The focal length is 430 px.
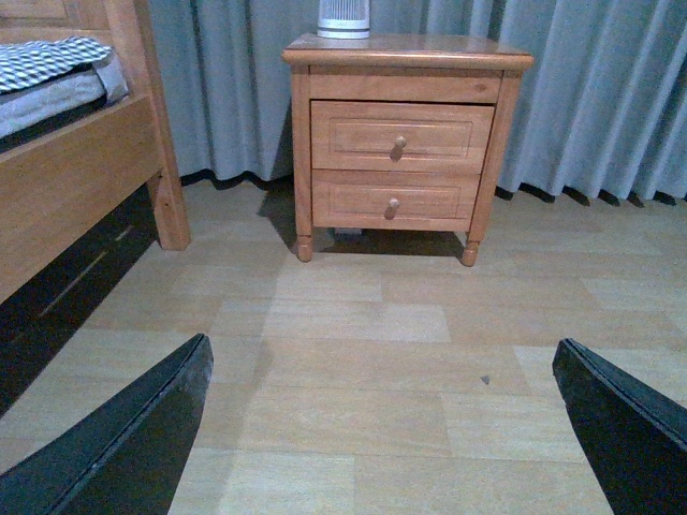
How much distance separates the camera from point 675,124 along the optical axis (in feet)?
3.919

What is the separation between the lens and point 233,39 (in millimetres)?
1116

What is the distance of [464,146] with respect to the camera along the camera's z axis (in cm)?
89.2

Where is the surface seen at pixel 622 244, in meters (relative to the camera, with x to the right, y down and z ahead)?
(0.779, -0.055, 1.186)

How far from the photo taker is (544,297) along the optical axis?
971mm

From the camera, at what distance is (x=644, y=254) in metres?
1.143

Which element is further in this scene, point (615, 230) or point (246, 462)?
point (615, 230)

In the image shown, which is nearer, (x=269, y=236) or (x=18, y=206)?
(x=18, y=206)

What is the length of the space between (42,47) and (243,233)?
0.591 meters

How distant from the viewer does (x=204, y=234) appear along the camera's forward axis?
45.95 inches

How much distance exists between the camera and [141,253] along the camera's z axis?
1074 mm

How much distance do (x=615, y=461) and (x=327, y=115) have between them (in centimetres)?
88.0

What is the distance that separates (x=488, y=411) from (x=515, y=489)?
0.131 m

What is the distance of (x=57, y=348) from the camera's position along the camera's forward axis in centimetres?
77.4

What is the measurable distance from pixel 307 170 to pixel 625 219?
1.035m

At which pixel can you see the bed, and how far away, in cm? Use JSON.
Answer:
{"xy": [76, 172], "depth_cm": 66.3}

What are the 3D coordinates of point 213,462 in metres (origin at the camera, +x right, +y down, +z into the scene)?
(-0.186, 0.284, 0.607)

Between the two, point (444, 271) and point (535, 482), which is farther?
point (444, 271)
